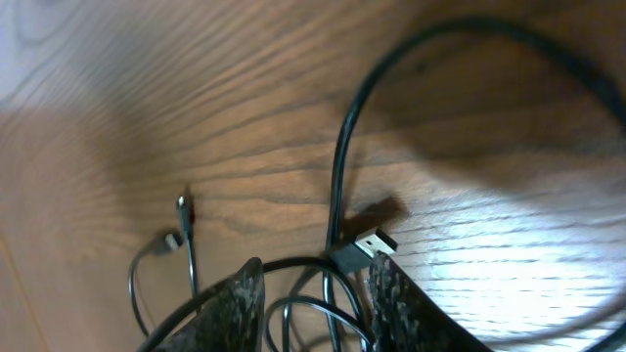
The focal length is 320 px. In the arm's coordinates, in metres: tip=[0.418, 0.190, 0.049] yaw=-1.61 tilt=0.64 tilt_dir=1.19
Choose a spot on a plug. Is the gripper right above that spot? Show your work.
Plug: at (350, 254)
Where the gripper would land: (365, 245)
Offset right in the image: about -0.008 m
Offset up in the image: about -0.008 m
Image right, in the arm's axes = (cos(yaw), sin(yaw)) = (cos(-1.61), sin(-1.61)) = (-0.039, -0.999)
Image up, in the arm's axes = (-sin(yaw), cos(yaw)) = (0.999, -0.039)
Move = offset right * image right + offset up * image up = -0.008 * (-0.039, -0.999) + (-0.008) * (0.999, -0.039) = (-0.008, 0.008) m
New position = tip + move = (0.418, 0.190) + (-0.008, 0.008) = (0.410, 0.198) m
Length of the move = sqrt((-0.008)^2 + 0.008^2) = 0.011 m
Lined up (within 0.02 m)? 0.011 < 0.02, so yes
